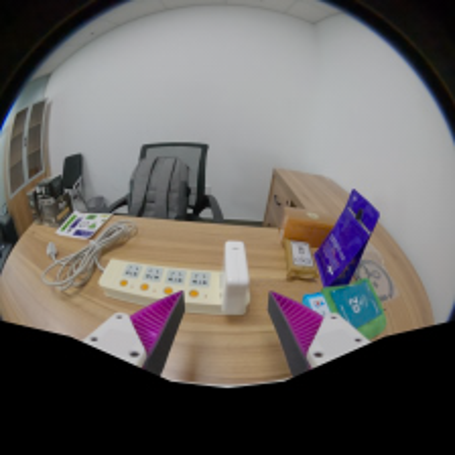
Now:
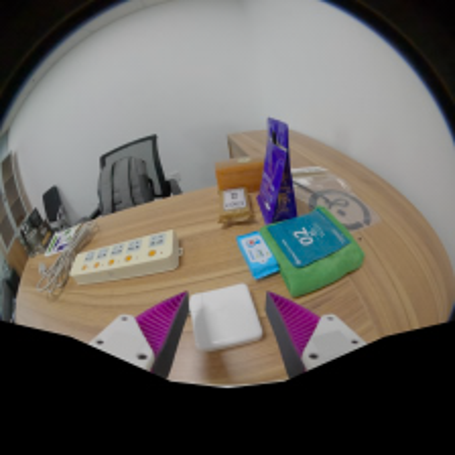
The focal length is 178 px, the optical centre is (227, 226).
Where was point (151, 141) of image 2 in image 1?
[201, 149]
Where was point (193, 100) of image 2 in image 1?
[248, 121]
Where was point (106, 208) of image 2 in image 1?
[135, 202]
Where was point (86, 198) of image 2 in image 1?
[110, 179]
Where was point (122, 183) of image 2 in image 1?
[161, 184]
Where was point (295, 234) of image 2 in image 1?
[350, 302]
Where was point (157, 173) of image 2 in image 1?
[197, 184]
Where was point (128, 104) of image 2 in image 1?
[183, 101]
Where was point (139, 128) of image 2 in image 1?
[186, 130]
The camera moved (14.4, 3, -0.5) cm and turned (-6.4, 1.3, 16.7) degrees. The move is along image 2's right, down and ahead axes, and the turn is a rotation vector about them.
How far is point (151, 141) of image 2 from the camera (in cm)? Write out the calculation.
In image 1: (201, 149)
Lens distortion: too large to triangulate
Depth by eye ~ 87.0 cm
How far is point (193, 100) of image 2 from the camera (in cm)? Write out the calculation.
In image 1: (248, 121)
Lens distortion: too large to triangulate
Depth by eye ~ 114.4 cm
